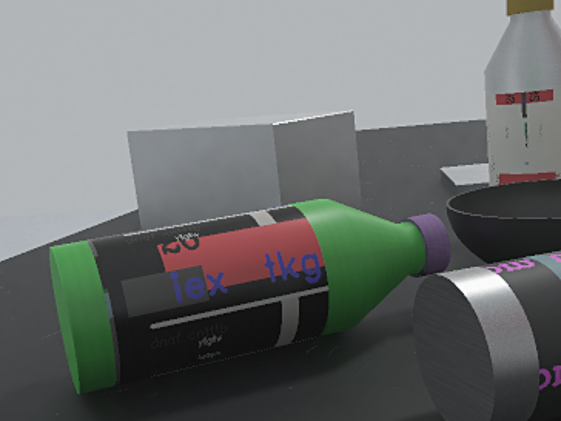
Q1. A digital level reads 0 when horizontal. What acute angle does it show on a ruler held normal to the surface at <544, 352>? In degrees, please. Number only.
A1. 13

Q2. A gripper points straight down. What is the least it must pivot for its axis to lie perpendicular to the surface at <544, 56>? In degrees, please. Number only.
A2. 60

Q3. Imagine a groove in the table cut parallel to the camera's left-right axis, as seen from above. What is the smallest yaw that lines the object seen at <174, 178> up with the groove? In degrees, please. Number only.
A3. 48

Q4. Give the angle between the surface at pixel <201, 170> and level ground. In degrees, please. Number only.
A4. 90

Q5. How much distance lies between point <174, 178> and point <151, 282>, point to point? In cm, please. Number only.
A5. 32

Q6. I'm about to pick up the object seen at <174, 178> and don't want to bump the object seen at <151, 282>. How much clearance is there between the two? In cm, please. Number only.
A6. 14

